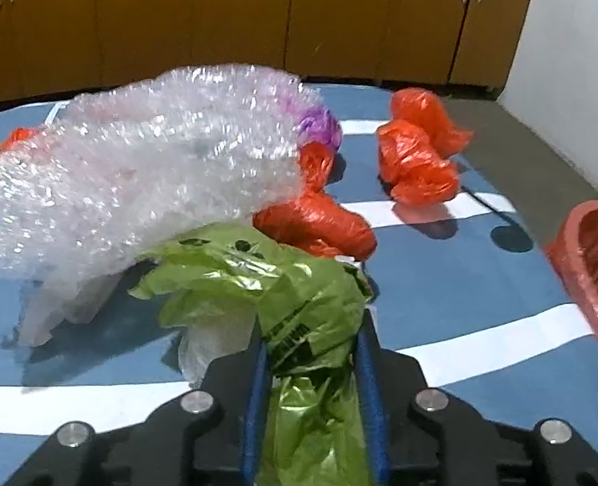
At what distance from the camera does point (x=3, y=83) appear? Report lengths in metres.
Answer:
I'd say 1.279m.
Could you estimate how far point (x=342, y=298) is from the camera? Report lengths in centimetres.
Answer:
Close to 11.0cm.
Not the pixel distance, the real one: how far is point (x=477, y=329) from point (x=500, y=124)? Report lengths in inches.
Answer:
It comes to 69.8in.
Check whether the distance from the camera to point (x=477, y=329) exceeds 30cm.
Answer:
No.
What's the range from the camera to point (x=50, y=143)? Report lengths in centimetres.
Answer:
Its depth is about 16.1cm.
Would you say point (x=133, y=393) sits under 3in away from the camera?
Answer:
No.
